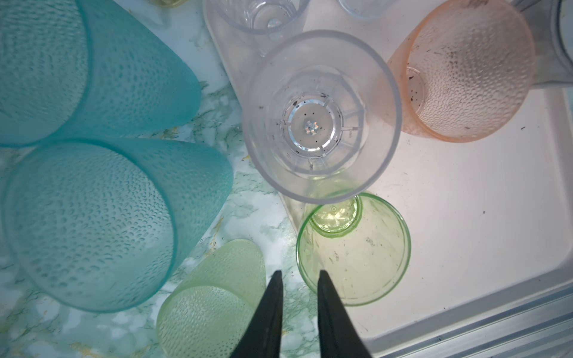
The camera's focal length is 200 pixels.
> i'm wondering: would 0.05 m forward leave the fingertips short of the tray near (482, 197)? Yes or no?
yes
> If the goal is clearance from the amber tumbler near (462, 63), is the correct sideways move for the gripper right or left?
left
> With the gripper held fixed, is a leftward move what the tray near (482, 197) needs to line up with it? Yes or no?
yes
